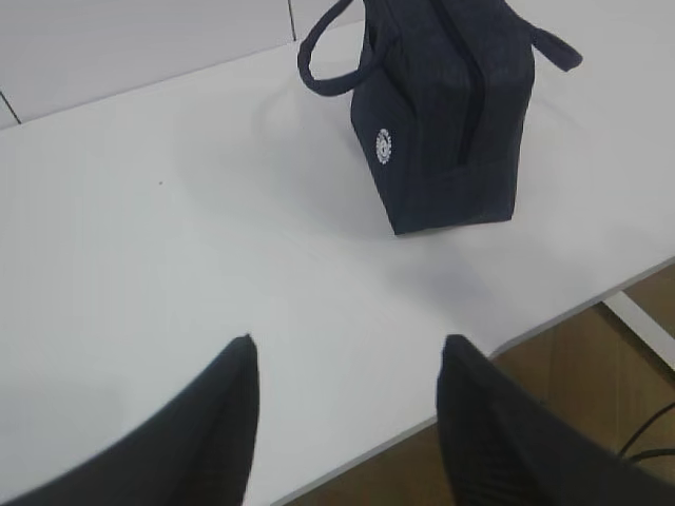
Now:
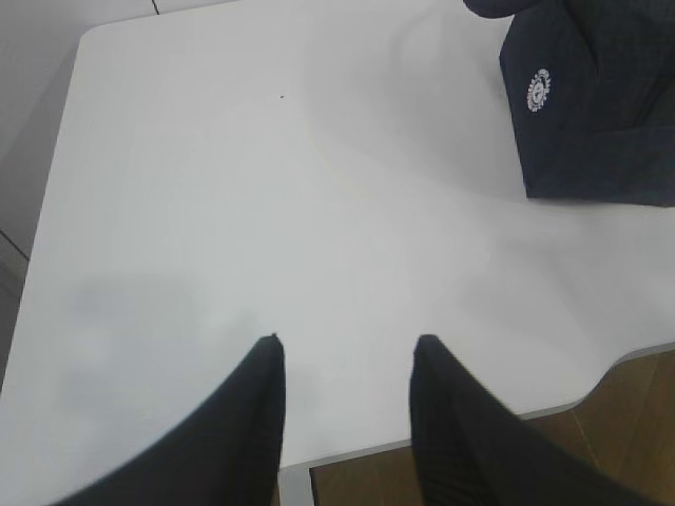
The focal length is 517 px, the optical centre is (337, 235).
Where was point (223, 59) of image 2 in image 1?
[95, 157]
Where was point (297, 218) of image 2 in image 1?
[196, 293]
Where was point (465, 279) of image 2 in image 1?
[356, 316]
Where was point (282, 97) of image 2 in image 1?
[161, 183]
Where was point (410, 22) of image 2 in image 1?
[268, 99]
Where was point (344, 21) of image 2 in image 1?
[208, 105]
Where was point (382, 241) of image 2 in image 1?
[278, 298]
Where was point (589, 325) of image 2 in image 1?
[462, 332]
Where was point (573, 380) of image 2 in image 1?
hidden
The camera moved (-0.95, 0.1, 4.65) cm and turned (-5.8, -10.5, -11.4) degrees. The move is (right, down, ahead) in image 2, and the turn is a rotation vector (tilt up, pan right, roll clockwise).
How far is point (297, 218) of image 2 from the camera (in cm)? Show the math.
Match in image 1: (196, 293)
Lens distortion: small
With the camera's turn undone = (196, 293) rotated by (5.8, 10.5, 11.4) degrees = (291, 221)
Shift in x = 291 - 297 = -6 px, too small to triangulate
Depth ≈ 44.6 cm
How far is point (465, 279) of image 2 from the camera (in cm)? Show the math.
Match in image 1: (356, 316)
Lens distortion: small
With the camera's turn undone = (356, 316) rotated by (5.8, 10.5, 11.4) degrees = (440, 276)
Shift in x = 440 - 465 = -25 px
Pixels from centre = 440 - 337 = 103 px
Depth = (focal length · move right - pixels from centre · move ahead) / shift = (517 · (-0.95) - 103 · 4.65) / (-25) = (-491.15 - 478.95) / (-25) = -970.1 / (-25) = 38.8 cm
